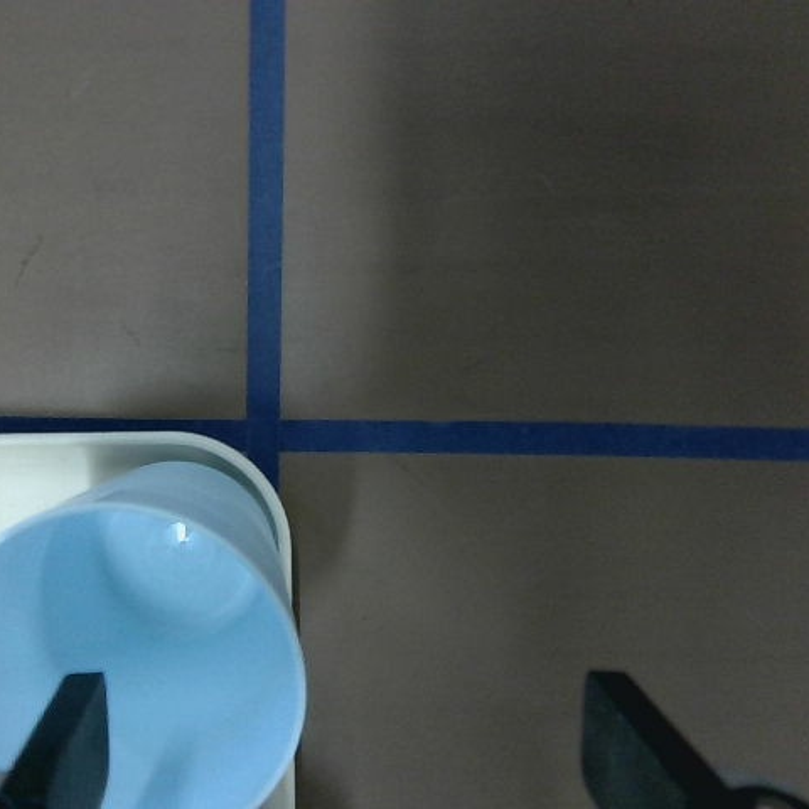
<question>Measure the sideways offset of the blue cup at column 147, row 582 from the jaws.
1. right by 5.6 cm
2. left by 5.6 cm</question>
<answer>2.</answer>
